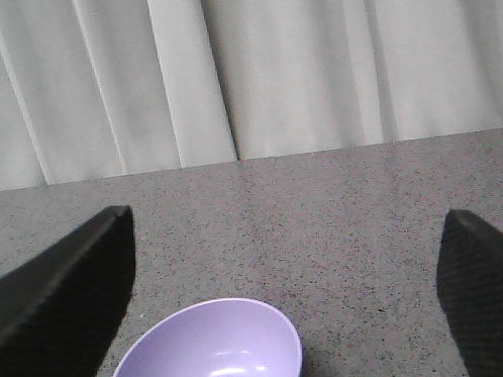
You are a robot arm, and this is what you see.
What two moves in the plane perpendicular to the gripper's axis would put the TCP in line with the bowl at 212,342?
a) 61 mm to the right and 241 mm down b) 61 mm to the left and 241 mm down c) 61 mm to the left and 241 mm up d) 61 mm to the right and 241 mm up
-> b
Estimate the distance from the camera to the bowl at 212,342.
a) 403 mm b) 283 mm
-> a
